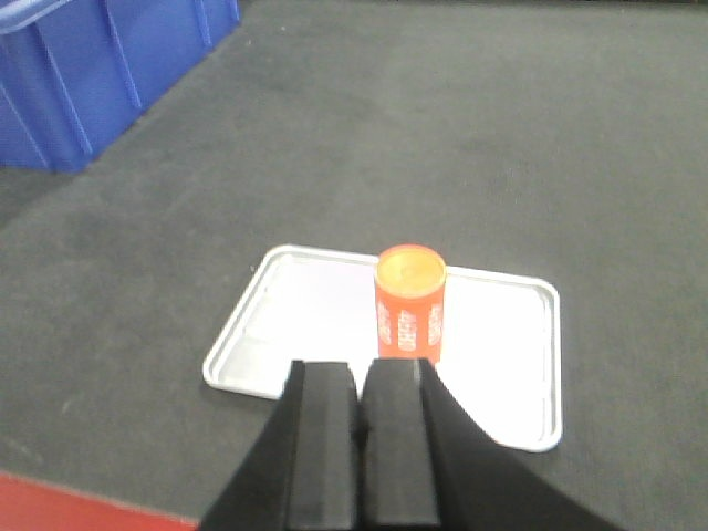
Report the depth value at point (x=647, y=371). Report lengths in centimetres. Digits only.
36.9
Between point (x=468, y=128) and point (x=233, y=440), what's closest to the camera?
point (x=233, y=440)
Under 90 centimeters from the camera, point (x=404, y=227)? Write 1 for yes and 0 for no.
1
